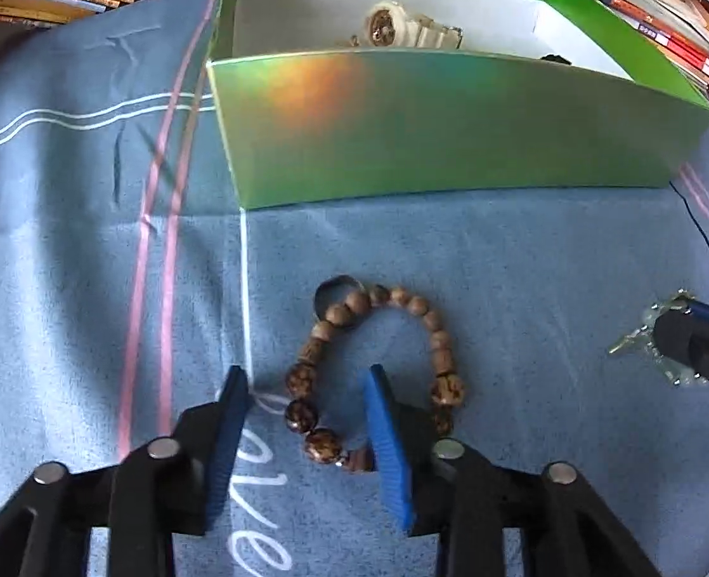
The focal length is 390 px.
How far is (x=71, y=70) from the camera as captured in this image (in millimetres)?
219

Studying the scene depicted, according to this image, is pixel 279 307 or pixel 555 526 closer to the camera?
pixel 555 526

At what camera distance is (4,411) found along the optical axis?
106 millimetres

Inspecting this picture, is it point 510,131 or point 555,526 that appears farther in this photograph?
point 510,131

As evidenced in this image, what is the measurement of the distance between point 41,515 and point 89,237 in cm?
13.7

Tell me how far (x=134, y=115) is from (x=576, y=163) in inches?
9.77

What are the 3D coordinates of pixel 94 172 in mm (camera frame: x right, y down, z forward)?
(-137, -62, 167)

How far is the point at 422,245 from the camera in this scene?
159 mm

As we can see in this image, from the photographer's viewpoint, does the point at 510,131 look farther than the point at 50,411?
Yes

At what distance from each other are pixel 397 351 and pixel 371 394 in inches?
1.03

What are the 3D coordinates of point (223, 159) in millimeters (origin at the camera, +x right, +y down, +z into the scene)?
(-63, -63, 175)

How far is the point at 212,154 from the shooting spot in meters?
0.18

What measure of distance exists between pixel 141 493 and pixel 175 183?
14.6cm

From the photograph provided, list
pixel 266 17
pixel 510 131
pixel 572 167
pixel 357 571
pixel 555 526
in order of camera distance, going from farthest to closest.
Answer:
pixel 266 17 > pixel 572 167 > pixel 510 131 > pixel 357 571 > pixel 555 526

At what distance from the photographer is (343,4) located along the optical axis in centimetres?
24.5

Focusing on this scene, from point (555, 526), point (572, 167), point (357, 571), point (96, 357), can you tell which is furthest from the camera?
point (572, 167)

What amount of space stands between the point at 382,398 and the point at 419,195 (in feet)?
0.33

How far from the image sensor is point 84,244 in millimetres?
145

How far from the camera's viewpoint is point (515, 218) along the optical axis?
0.562 ft

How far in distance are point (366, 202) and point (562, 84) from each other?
0.10 meters

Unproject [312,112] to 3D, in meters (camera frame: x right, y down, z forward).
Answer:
(-0.013, -0.059, 0.121)

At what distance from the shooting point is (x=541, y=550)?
5.8cm

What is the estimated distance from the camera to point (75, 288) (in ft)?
0.44
